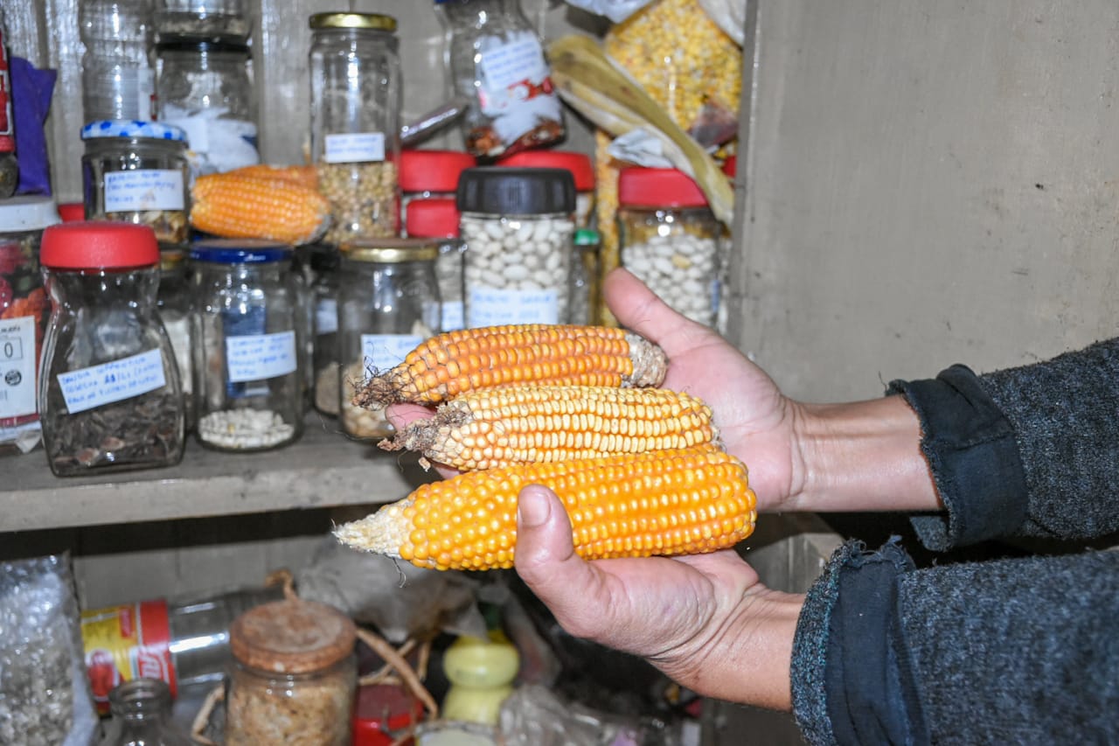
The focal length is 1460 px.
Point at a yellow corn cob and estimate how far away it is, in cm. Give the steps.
Location: (590, 501)
Edge pixels: (335, 531), (751, 494)
Size in the image = sqrt((751 - 335)^2 + (531 - 494)^2) = 418 px
Physical size: about 21.0 cm
Distance from the camera = focal length * physical size / size in the image = 1460 * 21.0 / 418 = 73.3 cm
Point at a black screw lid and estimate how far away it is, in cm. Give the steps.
Location: (516, 191)
Edge pixels: (458, 191), (574, 191)
Size in the image = 574 - 458 = 116 px
Physical size: about 7.6 cm
Distance from the camera = focal length * physical size / size in the image = 1460 * 7.6 / 116 = 95.7 cm
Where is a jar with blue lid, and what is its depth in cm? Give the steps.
Location: (246, 344)
Edge pixels: (238, 239), (253, 449)
Size in the image = sqrt((253 - 238)^2 + (449 - 239)^2) = 211 px
Physical size: about 13.8 cm
Distance from the camera = focal length * physical size / size in the image = 1460 * 13.8 / 211 = 95.5 cm
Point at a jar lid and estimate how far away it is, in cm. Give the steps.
Location: (292, 637)
Edge pixels: (230, 638), (356, 634)
Size in the image = sqrt((356 - 230)^2 + (638 - 634)^2) = 126 px
Physical size: about 8.4 cm
Distance from the camera = focal length * physical size / size in the image = 1460 * 8.4 / 126 = 97.3 cm
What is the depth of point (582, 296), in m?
1.089
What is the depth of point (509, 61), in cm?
105.2
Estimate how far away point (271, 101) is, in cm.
109.8
